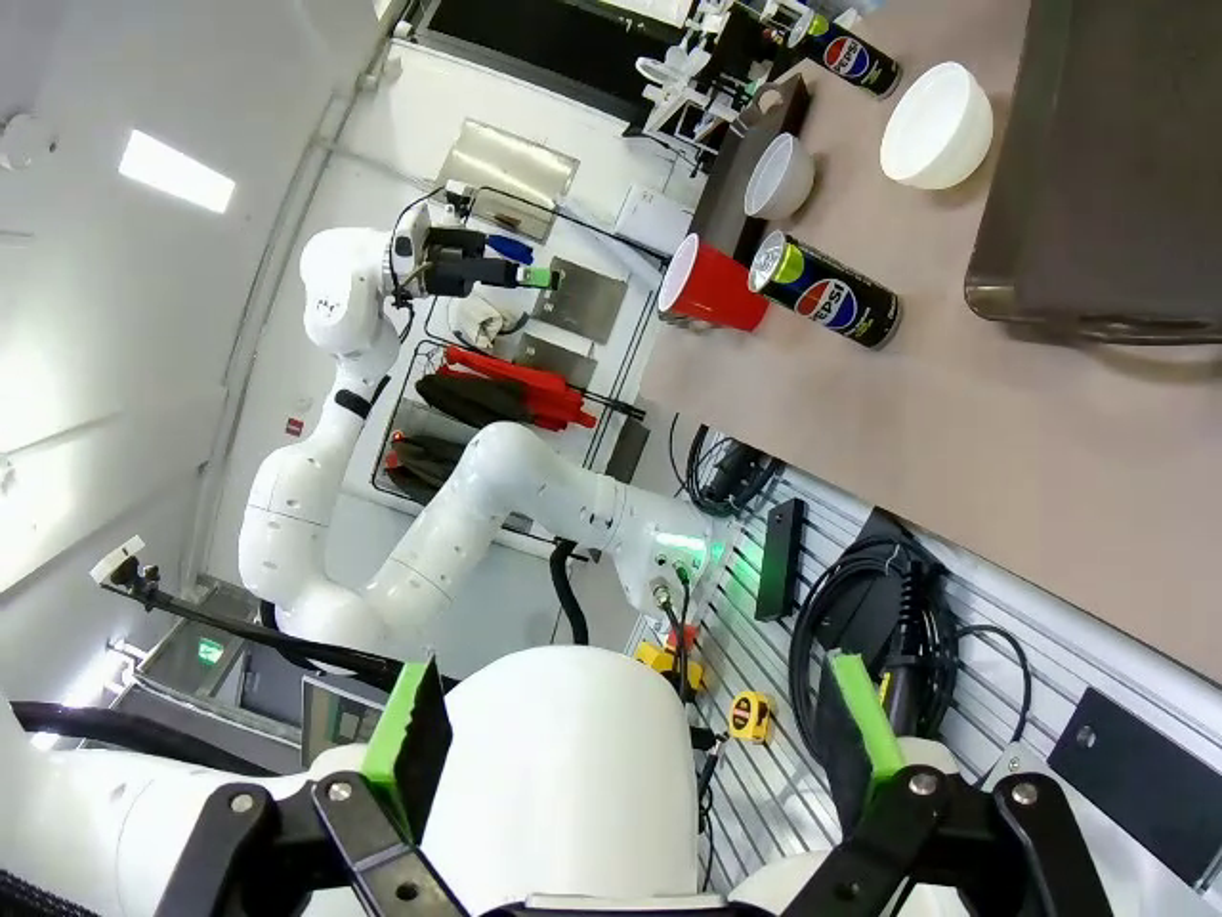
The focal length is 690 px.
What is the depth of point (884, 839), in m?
0.079
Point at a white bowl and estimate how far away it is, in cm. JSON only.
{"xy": [940, 128], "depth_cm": 42.4}
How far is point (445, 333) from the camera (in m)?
4.665
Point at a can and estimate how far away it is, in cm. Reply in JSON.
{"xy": [795, 276], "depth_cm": 47.6}
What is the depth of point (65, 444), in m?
2.189
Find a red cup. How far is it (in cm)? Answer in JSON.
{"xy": [707, 281], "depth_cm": 75.4}
